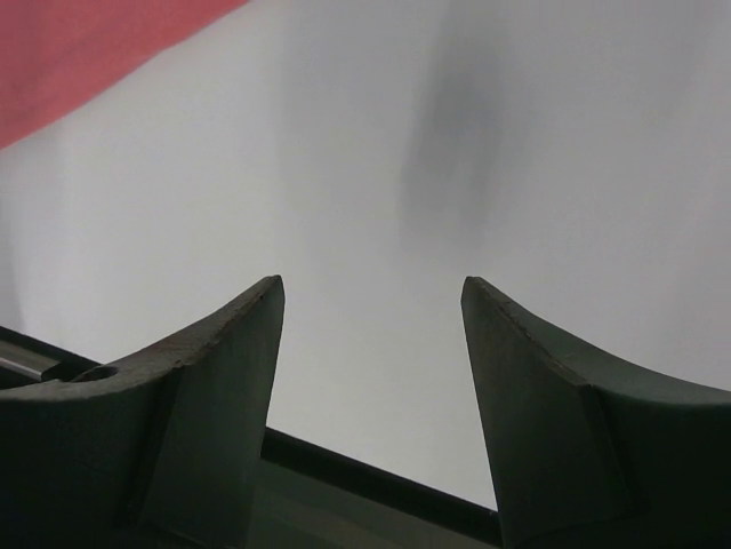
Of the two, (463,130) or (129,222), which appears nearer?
(463,130)

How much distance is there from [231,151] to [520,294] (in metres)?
0.206

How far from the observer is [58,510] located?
5.1cm

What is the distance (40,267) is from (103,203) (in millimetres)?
93

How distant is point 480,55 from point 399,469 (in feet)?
0.911

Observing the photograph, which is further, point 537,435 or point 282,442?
point 282,442

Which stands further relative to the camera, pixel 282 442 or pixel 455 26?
pixel 282 442

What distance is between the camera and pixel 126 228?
33.3 cm

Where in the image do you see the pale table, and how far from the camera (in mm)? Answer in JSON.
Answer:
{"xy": [400, 172], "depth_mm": 269}

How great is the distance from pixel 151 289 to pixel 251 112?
159mm

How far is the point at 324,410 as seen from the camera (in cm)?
32.4

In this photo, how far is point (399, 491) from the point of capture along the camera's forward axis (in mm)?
317

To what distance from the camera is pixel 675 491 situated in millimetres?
51

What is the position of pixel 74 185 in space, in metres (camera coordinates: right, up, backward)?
(-0.223, 0.056, -0.336)

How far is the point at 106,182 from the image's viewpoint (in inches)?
12.90

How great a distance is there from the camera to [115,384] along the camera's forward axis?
0.220 feet

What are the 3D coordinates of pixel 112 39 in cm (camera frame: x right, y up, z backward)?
(-17.0, 14.6, -29.6)

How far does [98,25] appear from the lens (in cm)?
29.7
